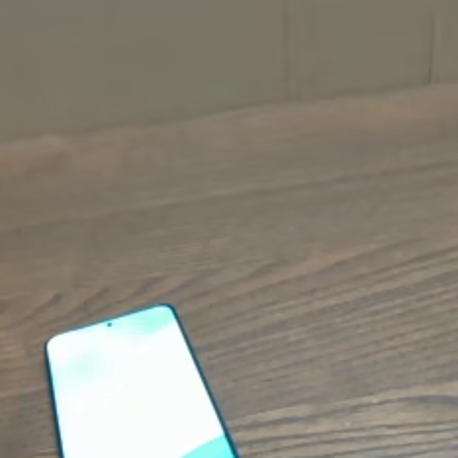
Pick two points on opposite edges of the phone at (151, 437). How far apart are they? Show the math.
Physical size ≈ 7.4 cm
Edge pixels: (60, 451), (223, 427)
Apparent size = √((223 − 60)² + (451 − 427)²) = 165 px
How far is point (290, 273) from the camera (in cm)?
39.8
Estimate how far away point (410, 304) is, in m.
0.36
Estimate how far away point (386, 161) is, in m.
0.51
